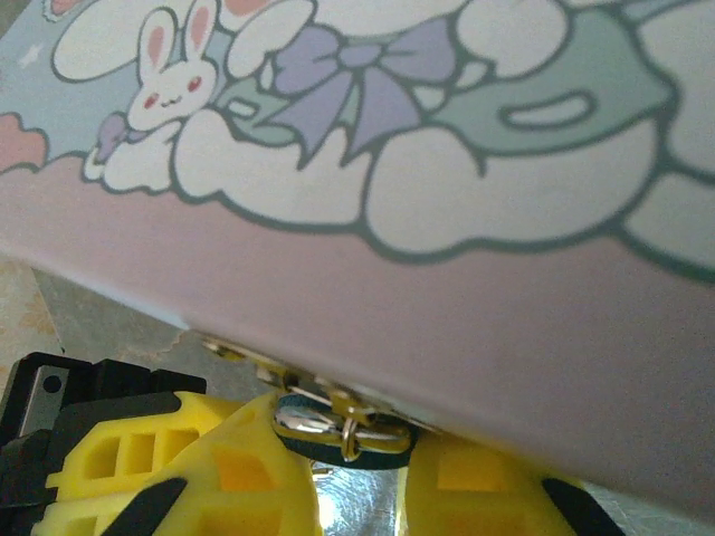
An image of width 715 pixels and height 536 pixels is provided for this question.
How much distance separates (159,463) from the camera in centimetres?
11.3

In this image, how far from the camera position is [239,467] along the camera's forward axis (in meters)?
0.067

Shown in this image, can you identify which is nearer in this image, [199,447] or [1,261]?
[199,447]

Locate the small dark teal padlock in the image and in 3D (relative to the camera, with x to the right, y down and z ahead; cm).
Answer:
(335, 452), at (-0.4, 3.1, 7.2)

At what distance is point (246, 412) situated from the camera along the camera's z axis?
0.271ft

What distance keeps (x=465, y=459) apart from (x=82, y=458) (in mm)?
106

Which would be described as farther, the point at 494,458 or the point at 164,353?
the point at 164,353

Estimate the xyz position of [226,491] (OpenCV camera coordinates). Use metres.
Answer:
(-0.019, 0.032, 0.061)

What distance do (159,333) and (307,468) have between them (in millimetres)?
316

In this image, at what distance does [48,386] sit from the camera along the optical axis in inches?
5.88

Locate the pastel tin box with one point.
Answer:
(447, 279)

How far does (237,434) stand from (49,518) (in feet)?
0.252

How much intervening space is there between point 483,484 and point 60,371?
154 mm

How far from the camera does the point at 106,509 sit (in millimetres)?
108

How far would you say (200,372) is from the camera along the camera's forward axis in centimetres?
33.6

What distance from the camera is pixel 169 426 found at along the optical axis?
4.61 inches

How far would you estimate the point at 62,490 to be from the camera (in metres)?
0.114

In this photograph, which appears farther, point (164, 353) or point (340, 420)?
point (164, 353)

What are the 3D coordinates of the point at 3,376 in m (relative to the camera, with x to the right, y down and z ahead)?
(-0.432, 0.136, 0.522)
